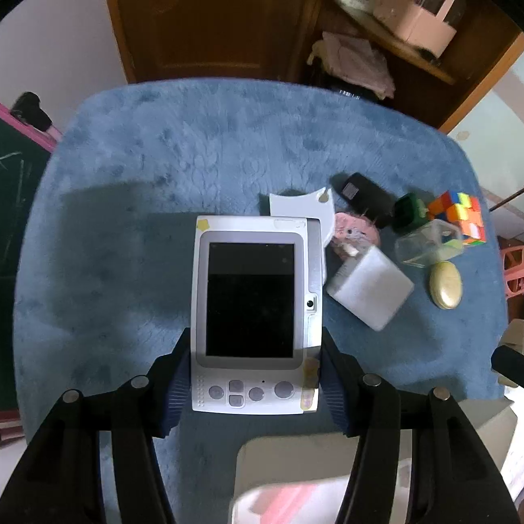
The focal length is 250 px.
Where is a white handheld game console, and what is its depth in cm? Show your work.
Location: (256, 317)
Edge pixels: (191, 314), (321, 316)
Apparent span = √((321 - 191)² + (316 - 314)²) = 130 px
Physical span ≈ 5.4 cm
Distance = focal length × physical span / apparent span = 250 × 5.4 / 130 = 10.4 cm
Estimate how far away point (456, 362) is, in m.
0.210
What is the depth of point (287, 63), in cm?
87.5
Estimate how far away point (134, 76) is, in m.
0.899
